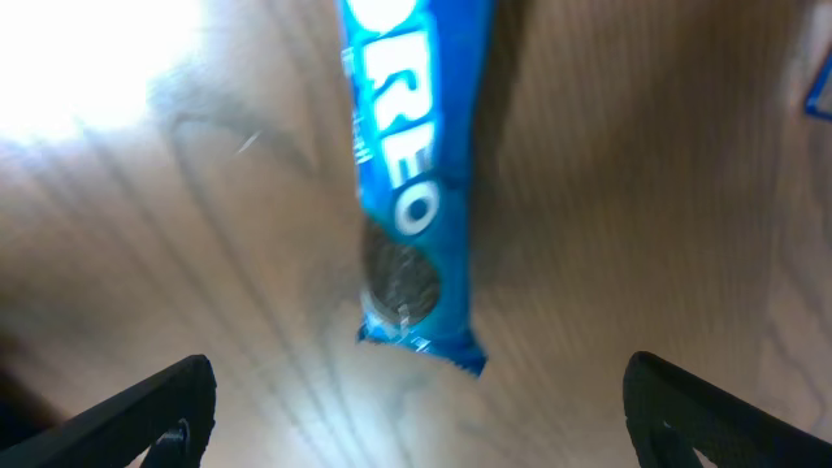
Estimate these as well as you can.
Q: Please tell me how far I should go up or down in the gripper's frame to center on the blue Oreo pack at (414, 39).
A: up by 71 mm
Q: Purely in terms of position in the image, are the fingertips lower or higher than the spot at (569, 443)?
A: higher
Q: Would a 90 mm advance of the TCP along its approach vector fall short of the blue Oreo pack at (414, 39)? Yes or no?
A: no
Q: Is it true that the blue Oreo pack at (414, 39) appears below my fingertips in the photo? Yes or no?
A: no
